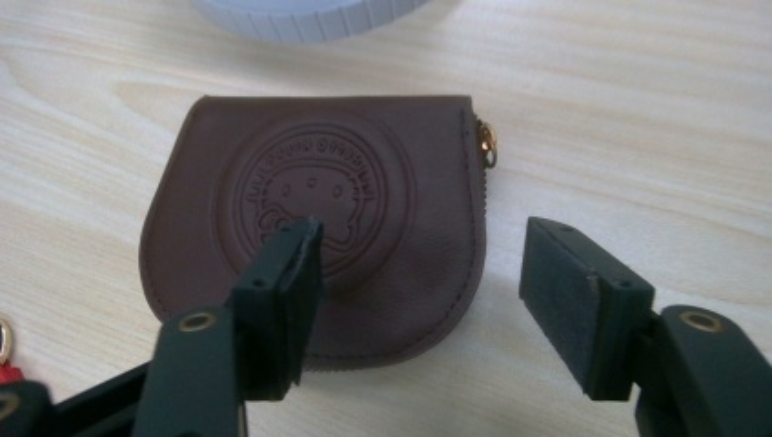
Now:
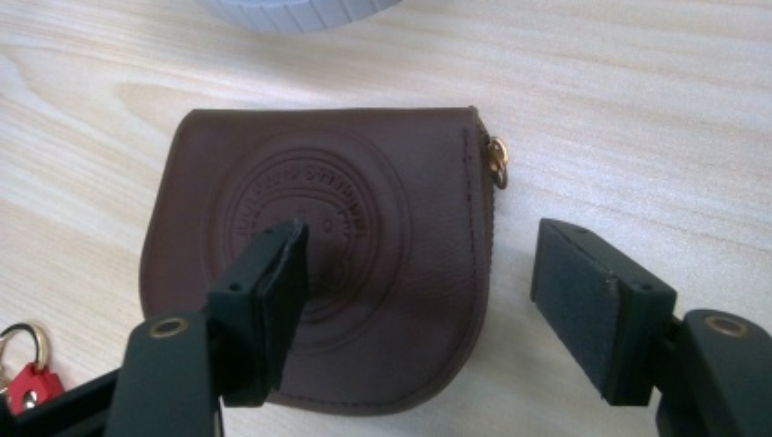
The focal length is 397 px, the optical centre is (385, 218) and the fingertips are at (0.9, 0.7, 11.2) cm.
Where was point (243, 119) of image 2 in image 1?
[253, 102]
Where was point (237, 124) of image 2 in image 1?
[246, 104]
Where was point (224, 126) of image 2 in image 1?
[233, 106]
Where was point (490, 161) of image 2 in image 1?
[482, 141]
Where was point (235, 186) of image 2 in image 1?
[248, 158]
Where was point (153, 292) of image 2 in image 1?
[155, 269]
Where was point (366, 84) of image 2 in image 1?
[363, 86]
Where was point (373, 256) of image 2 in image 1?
[380, 220]
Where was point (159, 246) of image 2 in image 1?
[162, 220]
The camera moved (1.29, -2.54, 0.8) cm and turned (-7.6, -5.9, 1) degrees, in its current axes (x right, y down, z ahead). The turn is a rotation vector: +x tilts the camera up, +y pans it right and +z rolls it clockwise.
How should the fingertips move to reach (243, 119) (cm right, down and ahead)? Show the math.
In image 1: (253, 102)
Lens distortion: small
With the camera's turn undone = (253, 102) rotated by (7.6, 5.9, -1) degrees = (289, 49)
Shift in y = 49 - 119 = -70 px
Pixels from centre = 49 - 218 = -169 px
Depth = (focal length · move down - pixels from centre · move ahead) / shift = (397 · (-2.54) - (-169) · 0.8) / (-70) = (-1008.38 - (-135.2)) / (-70) = -873.18 / (-70) = 12.5 cm
Right of the camera = (x - centre x) · depth / focal length = (243 - 385) · 12.5 / 397 = -4.5 cm
Down from the camera = (y - centre y) · depth / focal length = (119 - 218) · 12.5 / 397 = -3.1 cm
From the fingertips = (right, down, depth) - fingertips = (-4.5, -3.1, 12.5) - (0.9, 0.7, 11.2) = (-5.4, -3.8, 1.3) cm
If I closed now, would that point be between the fingertips? no
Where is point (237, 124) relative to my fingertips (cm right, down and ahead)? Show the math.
In image 1: (246, 104)
Lens distortion: small
With the camera's turn undone = (246, 104) rotated by (7.6, 5.9, -1) degrees = (283, 51)
Shift in y = 51 - 124 = -73 px
Pixels from centre = 51 - 218 = -167 px
Depth = (focal length · move down - pixels from centre · move ahead) / shift = (397 · (-2.54) - (-167) · 0.8) / (-73) = (-1008.38 - (-133.6)) / (-73) = -874.78 / (-73) = 12.0 cm
Right of the camera = (x - centre x) · depth / focal length = (237 - 385) · 12.0 / 397 = -4.5 cm
Down from the camera = (y - centre y) · depth / focal length = (124 - 218) · 12.0 / 397 = -2.8 cm
From the fingertips = (right, down, depth) - fingertips = (-4.5, -2.8, 12.0) - (0.9, 0.7, 11.2) = (-5.4, -3.5, 0.8) cm
If I closed now, would that point be between the fingertips? no
